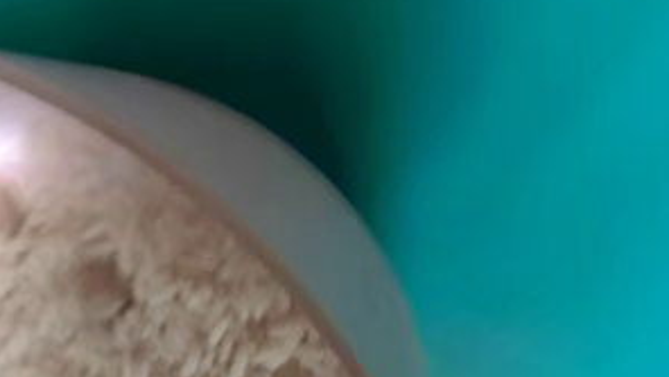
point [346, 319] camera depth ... 12.6cm.
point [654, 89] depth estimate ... 12.4cm.
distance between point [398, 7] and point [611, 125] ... 4.3cm.
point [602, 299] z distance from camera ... 13.7cm.
